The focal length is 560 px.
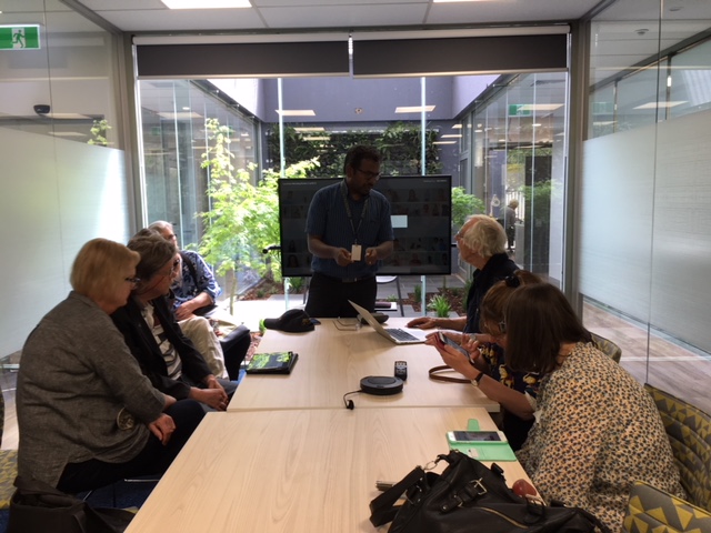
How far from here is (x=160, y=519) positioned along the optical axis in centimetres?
136

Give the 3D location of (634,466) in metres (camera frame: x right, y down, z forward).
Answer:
(0.76, 0.55, 1.54)

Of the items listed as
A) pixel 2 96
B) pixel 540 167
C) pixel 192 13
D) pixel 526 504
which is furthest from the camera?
pixel 540 167

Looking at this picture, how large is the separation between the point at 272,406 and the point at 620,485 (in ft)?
3.81

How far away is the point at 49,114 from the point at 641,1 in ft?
13.6

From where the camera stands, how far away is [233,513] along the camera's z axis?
1377mm

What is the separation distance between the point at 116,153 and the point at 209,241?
1.24 m

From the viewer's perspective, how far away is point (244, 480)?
1.54 metres

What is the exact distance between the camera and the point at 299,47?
5.06 m

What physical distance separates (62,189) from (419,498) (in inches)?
145

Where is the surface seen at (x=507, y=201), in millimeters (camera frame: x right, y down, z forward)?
(1542, -661, 5730)

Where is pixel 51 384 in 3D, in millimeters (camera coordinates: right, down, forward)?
(-1075, 419, 1993)

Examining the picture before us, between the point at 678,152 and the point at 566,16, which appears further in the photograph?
the point at 566,16

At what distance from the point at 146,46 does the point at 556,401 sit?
4.89 m

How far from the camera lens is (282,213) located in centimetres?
513

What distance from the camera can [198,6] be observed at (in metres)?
4.38

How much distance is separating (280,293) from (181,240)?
1.16 m

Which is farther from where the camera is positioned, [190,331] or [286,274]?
[286,274]

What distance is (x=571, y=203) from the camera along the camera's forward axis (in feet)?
17.0

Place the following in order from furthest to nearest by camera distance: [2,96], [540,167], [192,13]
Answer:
[540,167] → [192,13] → [2,96]

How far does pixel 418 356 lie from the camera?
107 inches

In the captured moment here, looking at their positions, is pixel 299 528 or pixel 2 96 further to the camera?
pixel 2 96

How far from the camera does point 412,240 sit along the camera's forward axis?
522 cm
